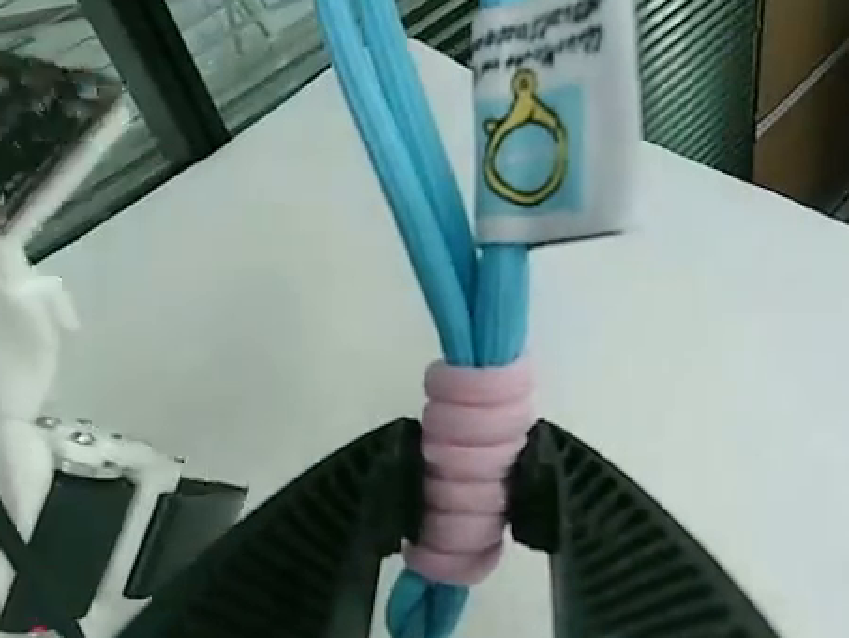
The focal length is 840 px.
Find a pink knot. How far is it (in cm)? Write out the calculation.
Location: (478, 415)
Endpoints: (458, 584), (483, 368)
Apparent span = √((483 − 458)² + (584 − 368)²) = 217 px
Physical span ≈ 3.4 cm
Distance from the camera = focal length × physical span / apparent span = 840 × 3.4 / 217 = 13.2 cm
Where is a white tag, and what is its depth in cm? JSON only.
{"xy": [553, 57], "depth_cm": 11.6}
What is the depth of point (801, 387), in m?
0.447
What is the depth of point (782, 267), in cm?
50.0
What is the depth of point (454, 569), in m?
0.130
